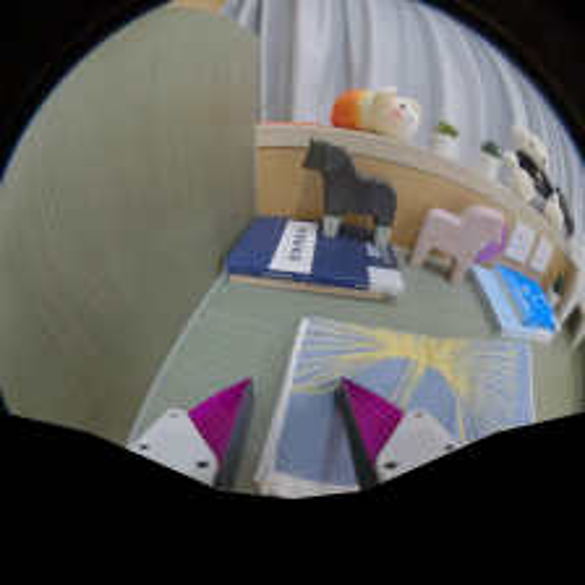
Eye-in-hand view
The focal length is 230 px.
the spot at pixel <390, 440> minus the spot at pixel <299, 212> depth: -12.5 in.
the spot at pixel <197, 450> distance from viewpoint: 2.7 in.
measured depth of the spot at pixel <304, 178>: 13.9 in.
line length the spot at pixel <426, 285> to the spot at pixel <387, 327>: 4.9 in.
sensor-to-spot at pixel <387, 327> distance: 10.0 in.
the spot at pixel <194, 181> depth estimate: 8.0 in.
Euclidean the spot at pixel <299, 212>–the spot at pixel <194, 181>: 8.8 in.
